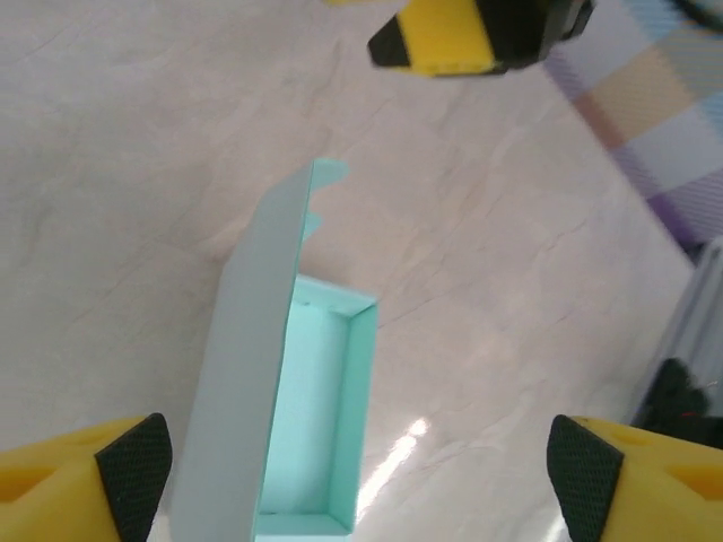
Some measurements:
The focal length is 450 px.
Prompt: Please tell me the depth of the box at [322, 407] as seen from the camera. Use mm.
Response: Approximately 314 mm

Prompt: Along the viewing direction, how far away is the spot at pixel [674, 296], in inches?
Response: Approximately 20.9 in

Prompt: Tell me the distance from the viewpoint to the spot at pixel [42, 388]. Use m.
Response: Approximately 0.250 m

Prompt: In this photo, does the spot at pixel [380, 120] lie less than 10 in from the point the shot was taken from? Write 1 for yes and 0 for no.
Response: 0

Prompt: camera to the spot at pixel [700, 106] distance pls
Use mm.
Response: Approximately 517 mm

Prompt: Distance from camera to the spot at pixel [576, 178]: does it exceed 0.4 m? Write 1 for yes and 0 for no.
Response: 1

